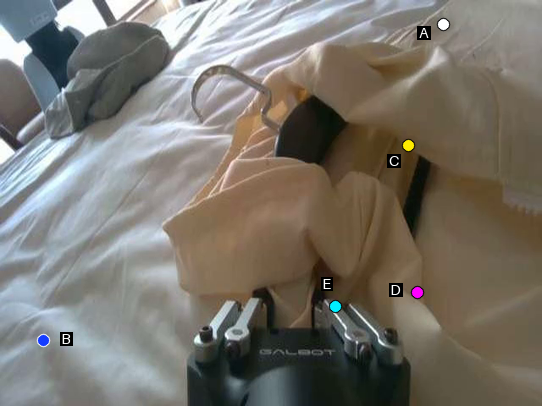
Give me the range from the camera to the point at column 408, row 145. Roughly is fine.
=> It's about 8 inches away.
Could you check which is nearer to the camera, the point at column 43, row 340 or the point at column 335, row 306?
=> The point at column 335, row 306.
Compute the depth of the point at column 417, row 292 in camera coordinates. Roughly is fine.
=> Approximately 6 inches.
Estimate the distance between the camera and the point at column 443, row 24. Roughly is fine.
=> The point at column 443, row 24 sits about 12 inches away.
